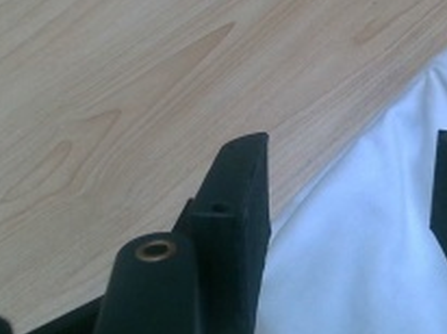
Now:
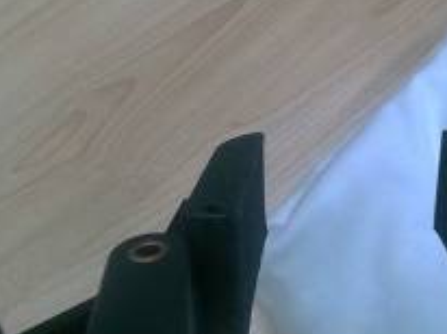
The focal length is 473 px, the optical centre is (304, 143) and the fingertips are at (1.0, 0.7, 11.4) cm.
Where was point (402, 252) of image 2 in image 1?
[378, 284]
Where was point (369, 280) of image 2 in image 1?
[347, 310]
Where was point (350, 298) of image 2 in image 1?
[328, 328]
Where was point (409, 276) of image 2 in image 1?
[383, 308]
